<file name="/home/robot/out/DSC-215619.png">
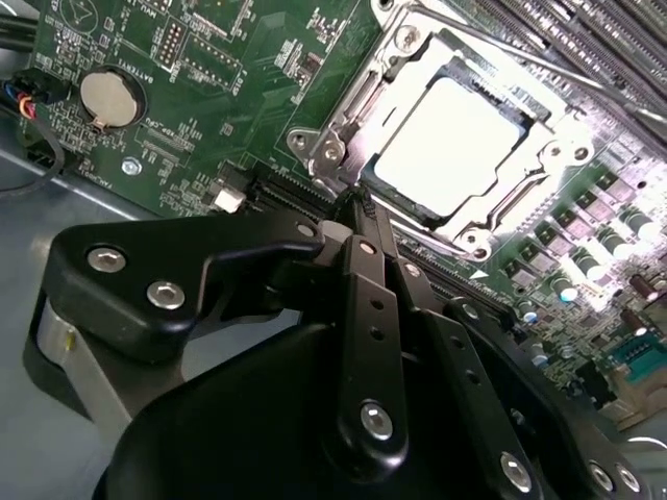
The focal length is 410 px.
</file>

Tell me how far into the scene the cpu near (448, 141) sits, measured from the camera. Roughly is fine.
15 centimetres
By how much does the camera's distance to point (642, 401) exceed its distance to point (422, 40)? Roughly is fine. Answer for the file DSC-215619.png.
7 centimetres
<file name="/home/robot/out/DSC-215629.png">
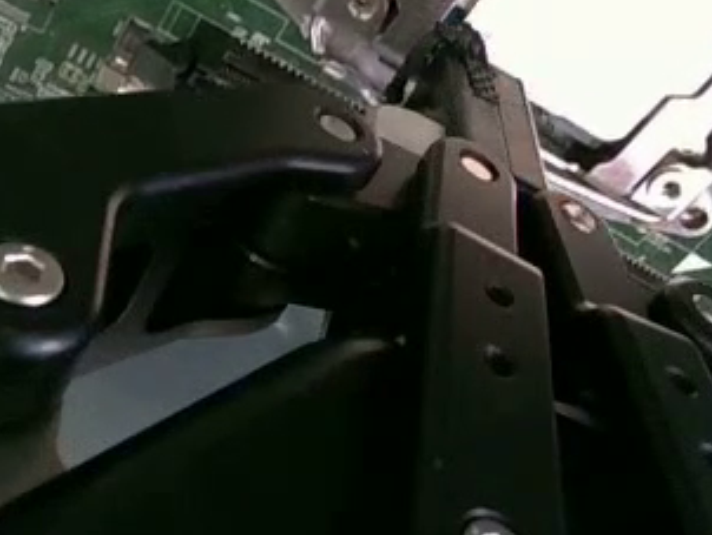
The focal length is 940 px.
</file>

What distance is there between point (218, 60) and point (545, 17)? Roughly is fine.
6 centimetres
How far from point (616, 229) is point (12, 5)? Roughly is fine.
13 centimetres
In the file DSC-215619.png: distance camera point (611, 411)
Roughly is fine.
21 centimetres
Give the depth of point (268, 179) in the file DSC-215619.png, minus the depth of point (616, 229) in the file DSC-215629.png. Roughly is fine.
-3 centimetres
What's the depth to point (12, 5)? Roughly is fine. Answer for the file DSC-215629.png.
17 centimetres
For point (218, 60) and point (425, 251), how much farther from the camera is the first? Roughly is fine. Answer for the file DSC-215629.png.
7 centimetres
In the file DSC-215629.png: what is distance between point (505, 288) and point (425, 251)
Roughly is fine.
1 centimetre
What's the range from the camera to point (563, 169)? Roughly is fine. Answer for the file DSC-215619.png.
16 centimetres
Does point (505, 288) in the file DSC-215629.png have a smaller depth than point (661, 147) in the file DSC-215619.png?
yes
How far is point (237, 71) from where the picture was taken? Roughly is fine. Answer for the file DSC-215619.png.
15 centimetres
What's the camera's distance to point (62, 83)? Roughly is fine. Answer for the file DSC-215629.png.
18 centimetres
